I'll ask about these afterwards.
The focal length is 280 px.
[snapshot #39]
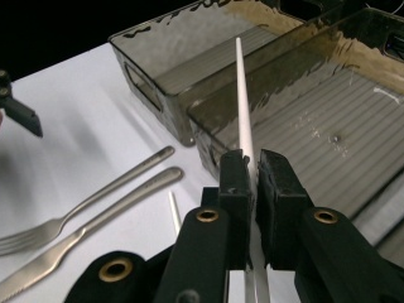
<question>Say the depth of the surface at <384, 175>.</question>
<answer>approximately 0.248 metres</answer>
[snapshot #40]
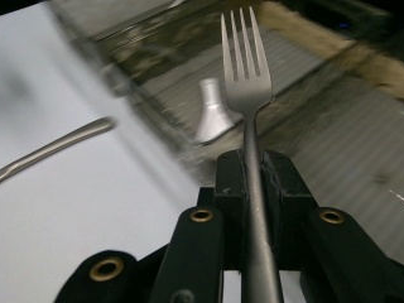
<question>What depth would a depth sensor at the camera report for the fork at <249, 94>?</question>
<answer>approximately 0.176 metres</answer>
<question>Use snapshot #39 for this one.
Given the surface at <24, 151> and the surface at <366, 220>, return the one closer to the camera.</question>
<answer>the surface at <366, 220></answer>
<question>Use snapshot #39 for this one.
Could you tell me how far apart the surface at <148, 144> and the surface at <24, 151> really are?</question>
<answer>approximately 0.158 metres</answer>
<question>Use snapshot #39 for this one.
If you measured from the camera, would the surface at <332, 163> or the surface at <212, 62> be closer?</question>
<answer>the surface at <332, 163></answer>
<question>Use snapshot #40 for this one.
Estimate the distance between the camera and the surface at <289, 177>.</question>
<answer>approximately 0.085 metres</answer>
